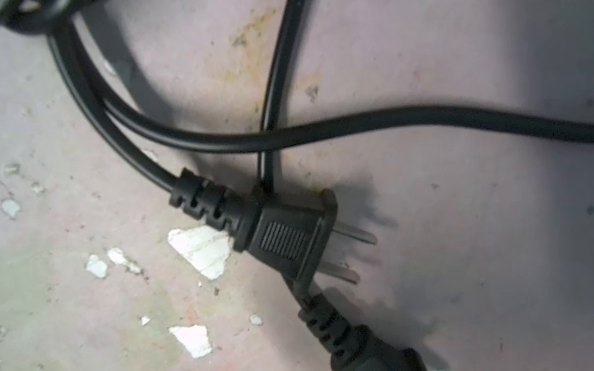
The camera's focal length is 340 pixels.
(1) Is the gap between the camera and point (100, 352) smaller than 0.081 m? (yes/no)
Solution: No.
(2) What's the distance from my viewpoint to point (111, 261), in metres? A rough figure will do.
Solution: 0.11 m.
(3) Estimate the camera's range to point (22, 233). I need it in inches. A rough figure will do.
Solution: 4 in.
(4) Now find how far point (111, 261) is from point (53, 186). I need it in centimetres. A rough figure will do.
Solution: 3 cm.
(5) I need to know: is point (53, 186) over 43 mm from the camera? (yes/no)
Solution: Yes.
